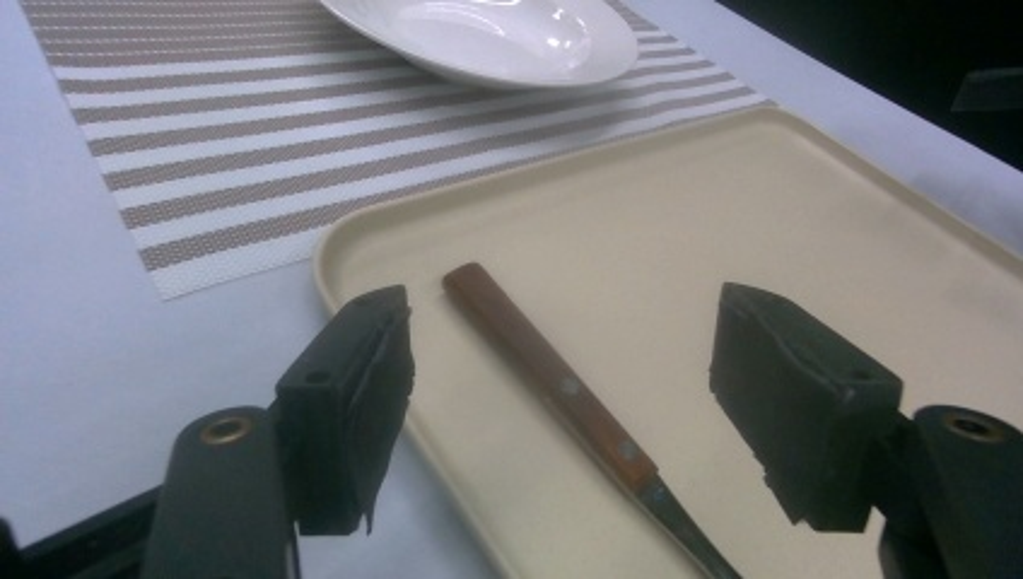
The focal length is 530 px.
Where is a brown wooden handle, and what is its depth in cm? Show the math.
Pixel: (471, 283)
Endpoints: (456, 269), (645, 482)
Apparent size = √((645 − 456)² + (482 − 269)²) = 285 px
Actual size ≈ 9.9 cm
Depth = focal length × actual size / apparent size = 530 × 9.9 / 285 = 18.4 cm
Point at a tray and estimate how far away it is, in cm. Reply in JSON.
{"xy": [611, 232], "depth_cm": 25.4}
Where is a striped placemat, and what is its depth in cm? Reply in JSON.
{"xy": [264, 126], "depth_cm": 24.4}
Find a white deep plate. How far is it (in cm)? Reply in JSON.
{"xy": [490, 42], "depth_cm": 35.6}
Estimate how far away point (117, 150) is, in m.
0.211
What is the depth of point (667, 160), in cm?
31.3
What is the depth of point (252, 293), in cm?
18.3
